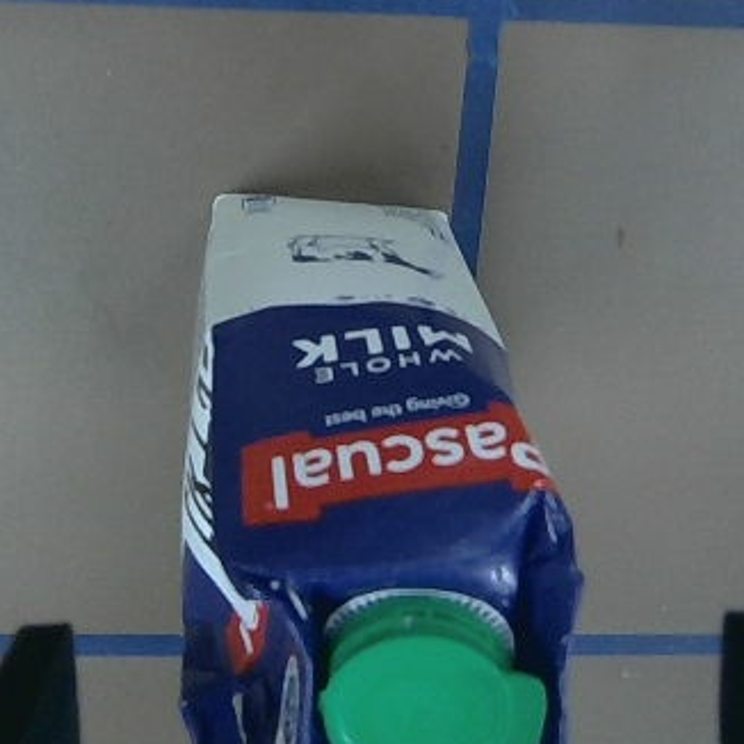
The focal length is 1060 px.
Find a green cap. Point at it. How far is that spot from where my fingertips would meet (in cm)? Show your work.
Where the fingertips would meet: at (393, 647), depth ≈ 16.0 cm
Green cap: at (427, 708), depth ≈ 16.4 cm
Forward = object depth - fingertip depth = 16.4 - 16.0 = 0.4 cm
Right of the fingertips ≈ 0.6 cm
Down from the fingertips ≈ 1.1 cm
Straight-line distance = sqrt(forward^2 + right^2 + down^2) = sqrt(0.4^2 + 0.6^2 + 1.1^2) = 1.3 cm
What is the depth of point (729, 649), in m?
0.142
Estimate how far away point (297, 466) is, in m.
0.182
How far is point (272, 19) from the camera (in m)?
0.317
